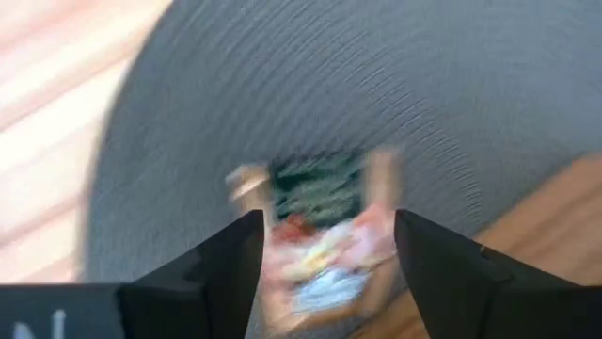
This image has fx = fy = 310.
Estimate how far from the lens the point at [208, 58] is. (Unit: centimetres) ~11.0 cm
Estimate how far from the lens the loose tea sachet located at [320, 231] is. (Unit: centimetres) ~12.7 cm
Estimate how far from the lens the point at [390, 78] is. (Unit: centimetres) ~12.7 cm
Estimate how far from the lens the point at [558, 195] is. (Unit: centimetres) ~15.2 cm
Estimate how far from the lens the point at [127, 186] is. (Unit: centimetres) ~11.2 cm
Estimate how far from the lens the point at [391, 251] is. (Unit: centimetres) ~14.1 cm
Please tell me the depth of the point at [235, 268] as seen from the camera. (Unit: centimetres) ~7.4 cm
